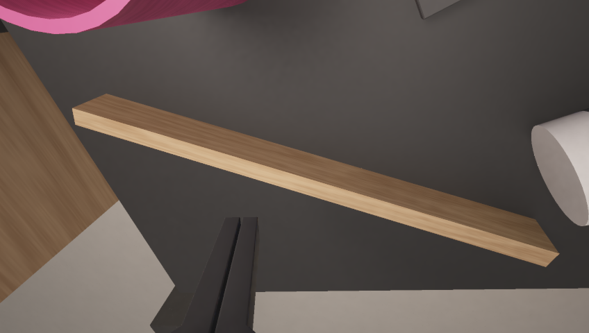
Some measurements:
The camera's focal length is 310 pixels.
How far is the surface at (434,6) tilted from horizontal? 0 degrees
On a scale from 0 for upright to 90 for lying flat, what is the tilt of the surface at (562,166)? 0 degrees
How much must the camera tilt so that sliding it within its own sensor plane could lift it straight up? 57 degrees
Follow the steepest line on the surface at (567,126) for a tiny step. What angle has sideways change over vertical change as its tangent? 4 degrees
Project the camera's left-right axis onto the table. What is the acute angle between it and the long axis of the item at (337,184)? 12 degrees
